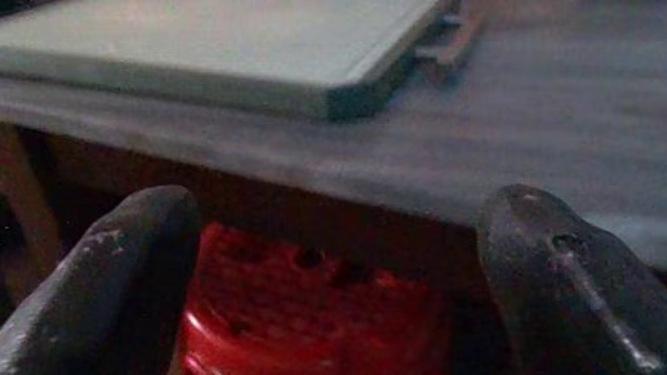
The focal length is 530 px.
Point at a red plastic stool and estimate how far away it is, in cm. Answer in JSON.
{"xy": [314, 347], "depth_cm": 50.3}
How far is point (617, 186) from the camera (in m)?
0.236
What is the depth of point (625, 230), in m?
0.212
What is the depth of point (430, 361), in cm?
53.9
